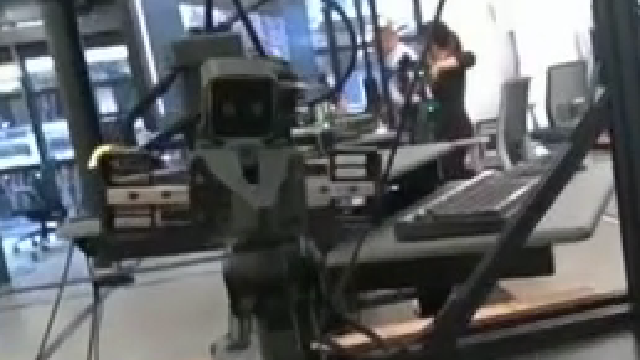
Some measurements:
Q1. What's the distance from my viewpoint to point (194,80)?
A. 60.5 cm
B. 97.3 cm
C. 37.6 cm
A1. A

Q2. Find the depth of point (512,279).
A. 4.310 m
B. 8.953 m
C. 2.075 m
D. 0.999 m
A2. D

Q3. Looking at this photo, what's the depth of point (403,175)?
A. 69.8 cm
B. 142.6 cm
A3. B

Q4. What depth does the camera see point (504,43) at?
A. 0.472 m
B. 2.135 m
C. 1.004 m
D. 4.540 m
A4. D

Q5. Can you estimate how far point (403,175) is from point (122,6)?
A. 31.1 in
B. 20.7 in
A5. B

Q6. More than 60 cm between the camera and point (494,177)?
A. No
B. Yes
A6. B

